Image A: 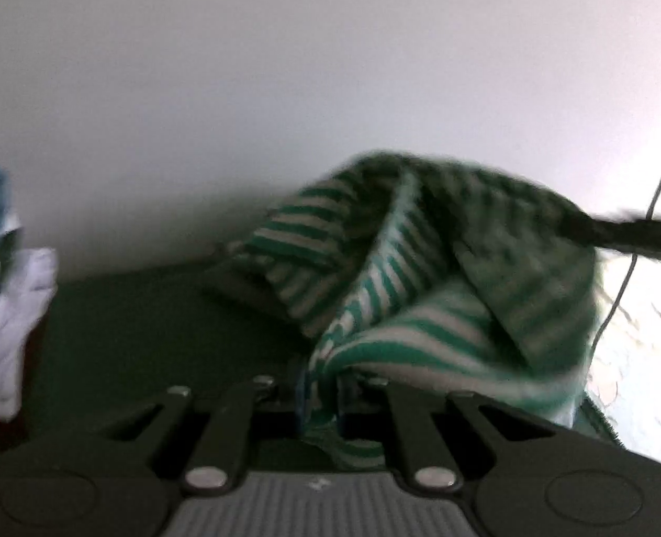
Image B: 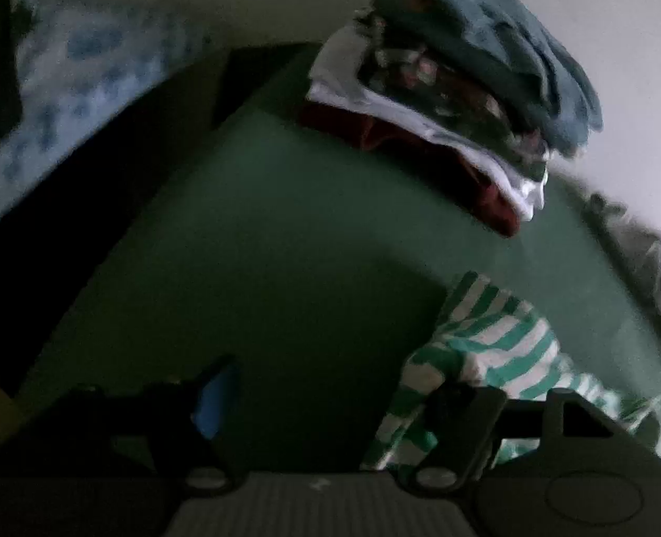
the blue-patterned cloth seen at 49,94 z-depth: 0.29 m.
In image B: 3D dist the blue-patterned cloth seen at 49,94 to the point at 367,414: 0.41 m.
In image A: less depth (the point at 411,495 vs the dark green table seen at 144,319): The point at 411,495.
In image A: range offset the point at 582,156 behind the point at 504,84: 0.13 m.
